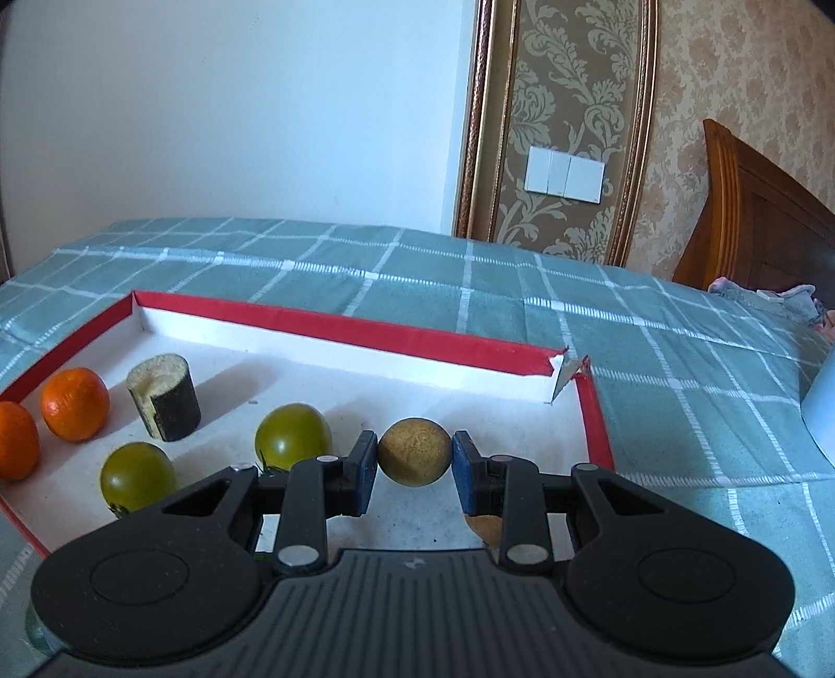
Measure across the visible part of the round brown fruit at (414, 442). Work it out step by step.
Real size: about 2.4 cm
Opposite edges: (414, 418), (414, 486)
Size in pixels = 486 - 418 = 68 px
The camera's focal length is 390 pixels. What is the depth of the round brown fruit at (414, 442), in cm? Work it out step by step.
Distance from the camera = focal length * real size / size in pixels = 390 * 2.4 / 68 = 13.8 cm
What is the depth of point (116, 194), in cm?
64.3
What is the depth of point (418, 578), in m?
0.052
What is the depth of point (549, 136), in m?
0.624
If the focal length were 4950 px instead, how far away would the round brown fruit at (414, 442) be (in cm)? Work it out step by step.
Distance from the camera = focal length * real size / size in pixels = 4950 * 2.4 / 68 = 174.7 cm
